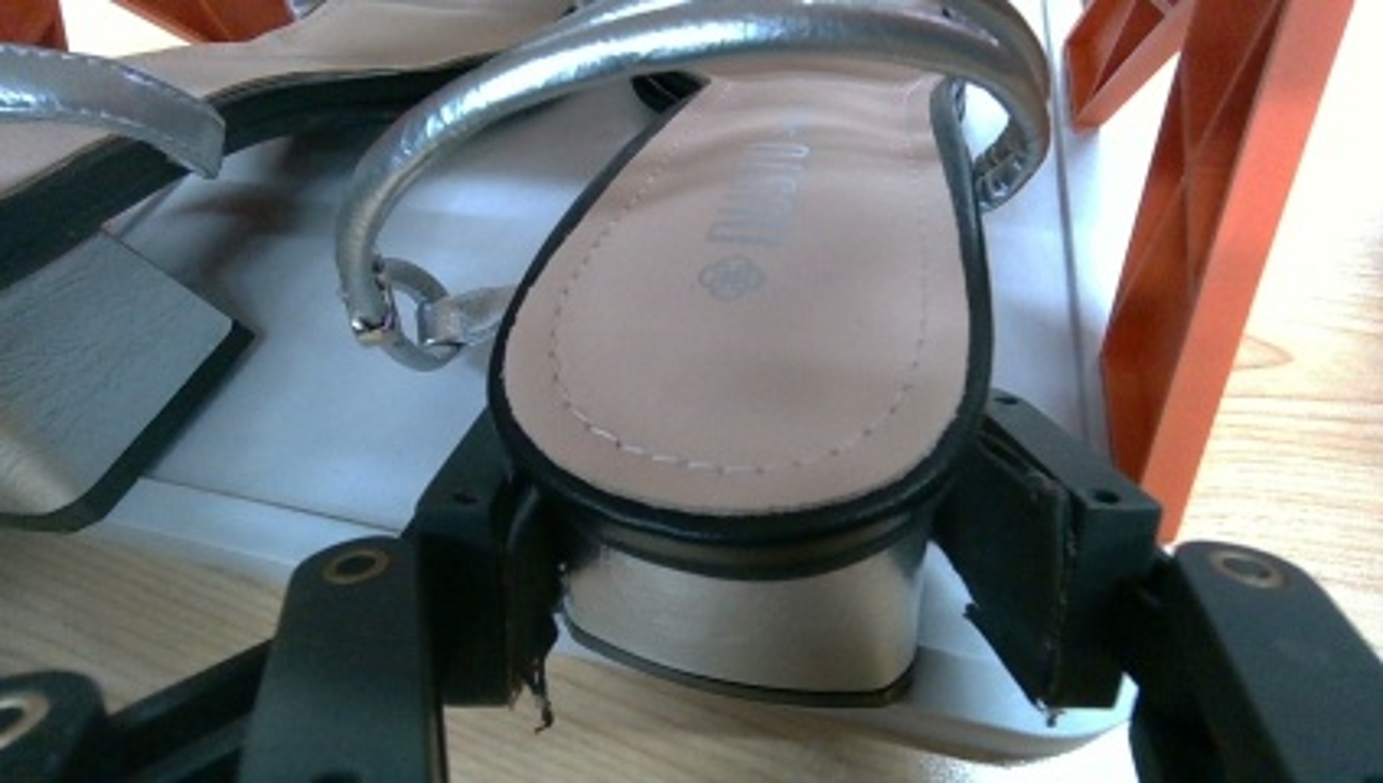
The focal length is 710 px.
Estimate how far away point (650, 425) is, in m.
0.066
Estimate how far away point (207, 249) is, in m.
0.171
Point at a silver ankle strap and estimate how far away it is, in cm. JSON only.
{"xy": [618, 40], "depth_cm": 6.2}
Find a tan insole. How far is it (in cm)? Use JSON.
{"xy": [735, 353], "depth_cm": 7.0}
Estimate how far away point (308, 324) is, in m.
0.154
